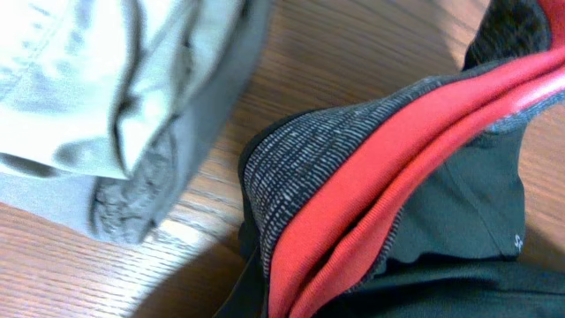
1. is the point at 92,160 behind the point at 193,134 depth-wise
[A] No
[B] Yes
A
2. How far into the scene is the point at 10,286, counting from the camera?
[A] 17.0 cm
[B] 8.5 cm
A
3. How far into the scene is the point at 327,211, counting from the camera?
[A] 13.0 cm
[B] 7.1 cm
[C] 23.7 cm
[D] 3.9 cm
B
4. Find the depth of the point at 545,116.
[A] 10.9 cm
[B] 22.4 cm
B
